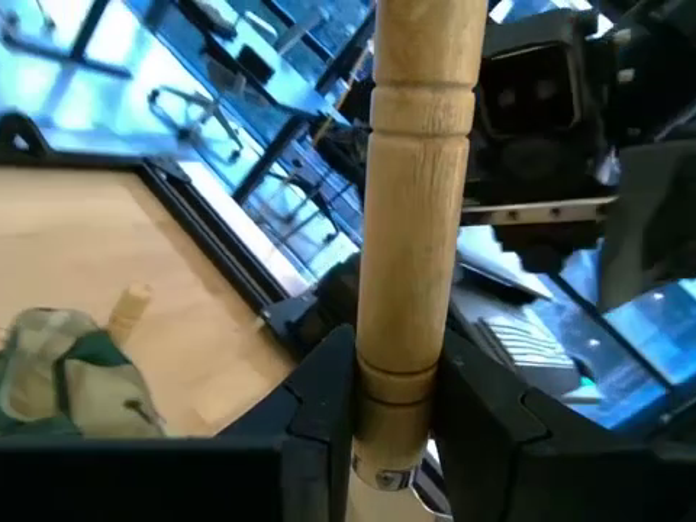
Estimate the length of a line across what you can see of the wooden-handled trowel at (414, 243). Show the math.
Real span ≈ 1.5 cm
Endpoints: (365, 240), (454, 247)
Apparent span = √((454 − 365)² + (247 − 240)²) = 89 px
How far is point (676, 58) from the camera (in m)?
0.228
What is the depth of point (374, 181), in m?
0.074
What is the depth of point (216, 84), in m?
3.197
